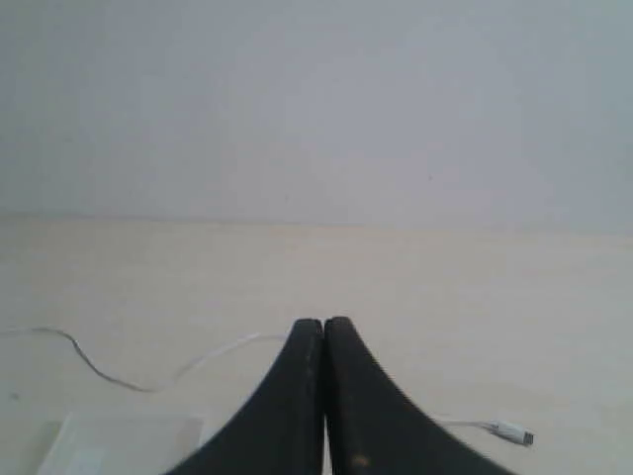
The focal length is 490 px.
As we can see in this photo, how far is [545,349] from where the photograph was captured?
480 mm

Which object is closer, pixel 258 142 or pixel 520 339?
pixel 520 339

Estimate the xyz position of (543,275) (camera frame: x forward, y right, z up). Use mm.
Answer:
(612, 285, -71)

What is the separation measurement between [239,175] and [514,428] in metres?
0.49

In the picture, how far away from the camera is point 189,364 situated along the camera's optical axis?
0.46 m

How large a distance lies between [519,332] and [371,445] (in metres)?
0.49

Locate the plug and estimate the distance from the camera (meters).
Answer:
(513, 432), 0.385 meters

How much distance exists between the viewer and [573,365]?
0.46 metres

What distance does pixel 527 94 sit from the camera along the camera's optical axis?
638mm

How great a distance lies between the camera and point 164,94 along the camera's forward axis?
0.70 meters

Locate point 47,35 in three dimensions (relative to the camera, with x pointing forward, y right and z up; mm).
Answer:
(684, -371, 255)

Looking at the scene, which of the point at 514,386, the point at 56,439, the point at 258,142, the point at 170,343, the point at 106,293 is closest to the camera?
the point at 56,439

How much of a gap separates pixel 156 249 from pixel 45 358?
232 mm

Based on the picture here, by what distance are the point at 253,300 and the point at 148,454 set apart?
218 millimetres

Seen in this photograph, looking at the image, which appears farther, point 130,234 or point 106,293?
point 130,234

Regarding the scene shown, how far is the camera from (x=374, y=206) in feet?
2.38

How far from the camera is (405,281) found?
1.962 ft

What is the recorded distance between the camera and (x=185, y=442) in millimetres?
378
